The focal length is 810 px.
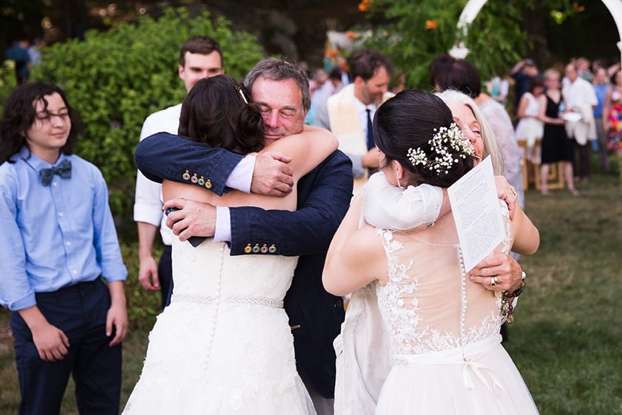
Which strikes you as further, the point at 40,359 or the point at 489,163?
the point at 40,359

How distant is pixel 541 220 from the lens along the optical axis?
10.9 m

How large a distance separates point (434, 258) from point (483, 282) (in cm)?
17

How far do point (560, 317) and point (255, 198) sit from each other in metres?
4.68

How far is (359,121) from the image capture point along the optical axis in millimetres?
5688

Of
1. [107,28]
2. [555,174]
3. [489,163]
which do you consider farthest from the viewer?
[107,28]

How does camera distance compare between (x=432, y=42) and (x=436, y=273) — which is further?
(x=432, y=42)

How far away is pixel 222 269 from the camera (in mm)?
2582

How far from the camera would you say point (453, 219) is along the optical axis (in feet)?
7.86

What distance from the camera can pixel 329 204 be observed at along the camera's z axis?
2723 mm

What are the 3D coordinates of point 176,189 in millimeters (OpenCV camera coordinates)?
(-433, -58, 2600)

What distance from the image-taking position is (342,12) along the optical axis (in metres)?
25.2

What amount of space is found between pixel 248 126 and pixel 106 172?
16.3 feet

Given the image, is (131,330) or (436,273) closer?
(436,273)

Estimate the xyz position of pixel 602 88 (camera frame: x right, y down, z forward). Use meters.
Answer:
(5.73, -2.33, 15.92)

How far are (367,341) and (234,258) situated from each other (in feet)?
1.69

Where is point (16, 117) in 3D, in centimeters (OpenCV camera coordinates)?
(-123, -37, 339)

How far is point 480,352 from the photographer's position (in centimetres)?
244

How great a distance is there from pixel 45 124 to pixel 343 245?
1625 mm

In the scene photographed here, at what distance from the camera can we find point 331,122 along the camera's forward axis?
18.6ft

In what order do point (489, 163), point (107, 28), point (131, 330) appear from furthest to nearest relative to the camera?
1. point (107, 28)
2. point (131, 330)
3. point (489, 163)

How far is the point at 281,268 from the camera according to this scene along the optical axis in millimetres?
2666

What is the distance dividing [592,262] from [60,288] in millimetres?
6448
